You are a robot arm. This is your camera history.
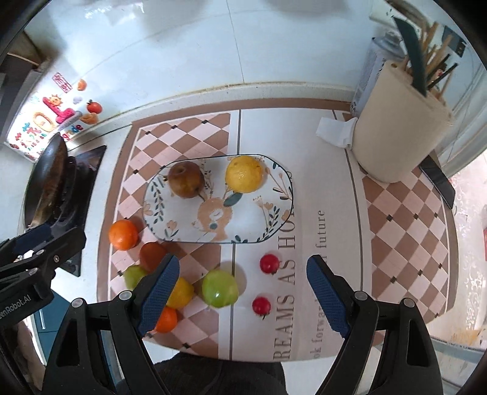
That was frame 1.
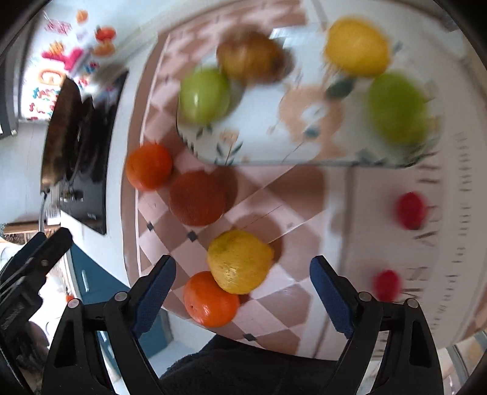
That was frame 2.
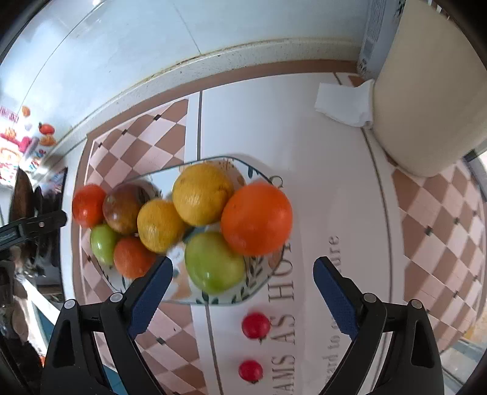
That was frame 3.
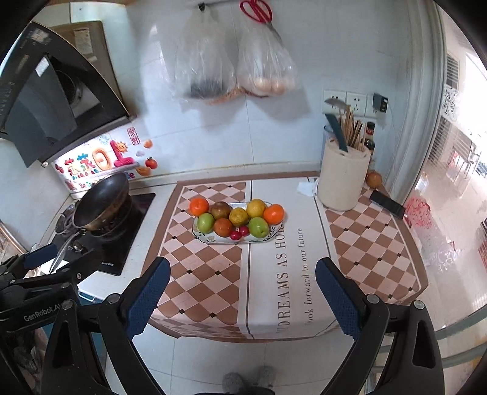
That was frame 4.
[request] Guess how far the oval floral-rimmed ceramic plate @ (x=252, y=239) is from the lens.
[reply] 0.531 m
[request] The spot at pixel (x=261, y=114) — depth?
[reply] 0.595 m
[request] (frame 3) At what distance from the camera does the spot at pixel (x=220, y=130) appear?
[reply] 0.243 m
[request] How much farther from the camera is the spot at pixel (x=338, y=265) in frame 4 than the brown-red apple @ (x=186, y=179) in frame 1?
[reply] 0.144 m
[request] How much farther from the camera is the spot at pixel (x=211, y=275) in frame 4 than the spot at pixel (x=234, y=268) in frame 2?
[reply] 0.343 m
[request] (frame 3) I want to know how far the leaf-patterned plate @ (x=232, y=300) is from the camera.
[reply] 0.172 m
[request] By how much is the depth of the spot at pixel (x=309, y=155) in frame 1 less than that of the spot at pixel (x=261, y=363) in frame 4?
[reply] 0.473 m
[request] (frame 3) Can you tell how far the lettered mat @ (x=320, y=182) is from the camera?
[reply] 0.202 m
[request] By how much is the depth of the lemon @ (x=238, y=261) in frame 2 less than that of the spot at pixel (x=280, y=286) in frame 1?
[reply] 0.142 m
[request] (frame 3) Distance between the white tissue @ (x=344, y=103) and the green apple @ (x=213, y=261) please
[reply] 0.253 m
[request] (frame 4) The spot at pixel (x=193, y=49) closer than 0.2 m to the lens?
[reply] no
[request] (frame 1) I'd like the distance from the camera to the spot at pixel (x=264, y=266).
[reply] 0.276 m
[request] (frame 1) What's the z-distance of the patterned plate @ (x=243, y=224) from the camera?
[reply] 0.314 m
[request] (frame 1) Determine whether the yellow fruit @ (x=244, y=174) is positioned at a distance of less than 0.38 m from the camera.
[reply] yes
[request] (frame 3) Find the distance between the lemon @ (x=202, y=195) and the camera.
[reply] 0.159 m
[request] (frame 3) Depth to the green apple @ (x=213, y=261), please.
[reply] 0.152 m
